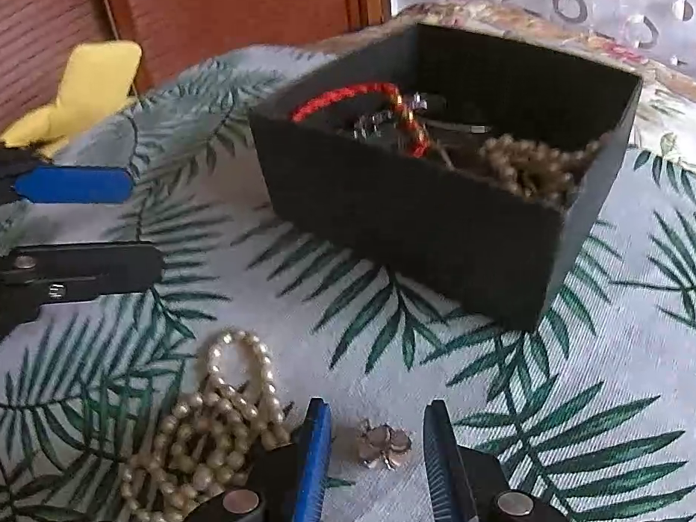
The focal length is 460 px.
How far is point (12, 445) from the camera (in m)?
0.14
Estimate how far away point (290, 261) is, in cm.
18.8
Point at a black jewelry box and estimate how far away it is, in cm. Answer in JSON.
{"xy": [497, 251], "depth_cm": 13.5}
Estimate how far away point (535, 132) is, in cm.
21.4
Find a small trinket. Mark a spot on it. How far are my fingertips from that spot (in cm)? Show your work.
Where the fingertips would meet: at (381, 428), depth ≈ 12.9 cm
Small trinket: at (381, 443), depth ≈ 13.2 cm
Ahead = object depth - fingertip depth = 13.2 - 12.9 = 0.3 cm
Right of the fingertips ≈ 0.0 cm
Down from the fingertips ≈ 0.5 cm
Total distance = √(ahead² + right² + down²) = √(0.3² + 0.0² + 0.5²) = 0.6 cm
